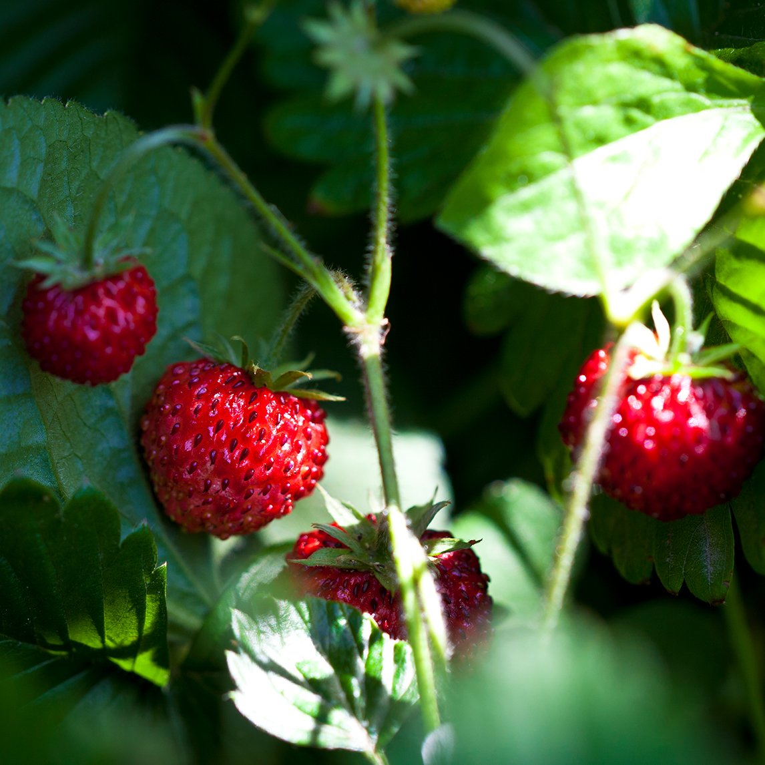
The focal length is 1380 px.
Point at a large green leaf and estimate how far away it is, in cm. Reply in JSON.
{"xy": [320, 674], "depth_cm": 10.0}
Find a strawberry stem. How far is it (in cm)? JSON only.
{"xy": [378, 414], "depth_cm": 10.4}
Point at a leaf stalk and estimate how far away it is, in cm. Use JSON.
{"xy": [585, 486], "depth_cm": 9.1}
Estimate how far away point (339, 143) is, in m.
0.152
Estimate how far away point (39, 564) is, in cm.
10.2
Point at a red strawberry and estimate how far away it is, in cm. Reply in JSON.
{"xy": [387, 603], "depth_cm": 10.6}
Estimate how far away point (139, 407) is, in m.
0.120
